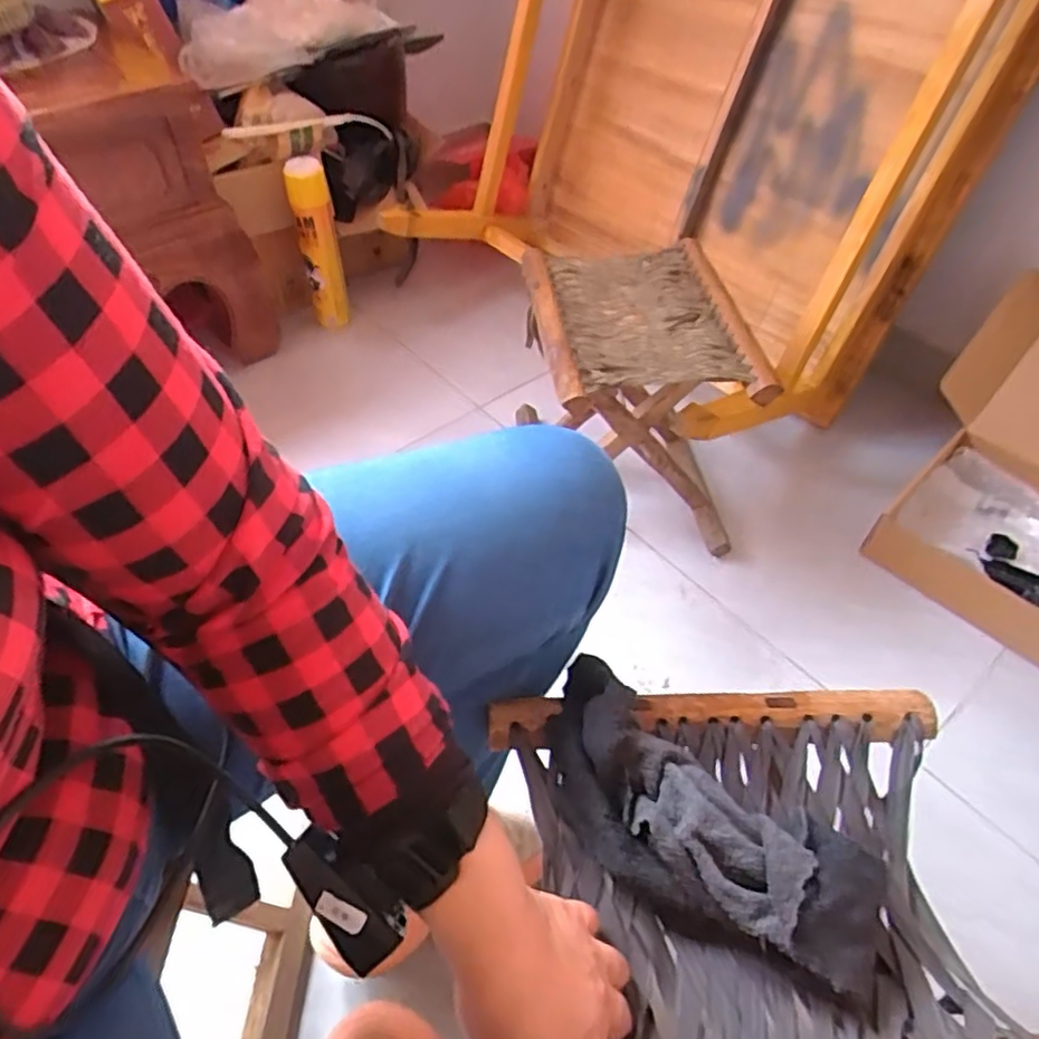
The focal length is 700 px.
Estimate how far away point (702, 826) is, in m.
0.398
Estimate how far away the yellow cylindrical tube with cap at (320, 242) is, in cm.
122.8
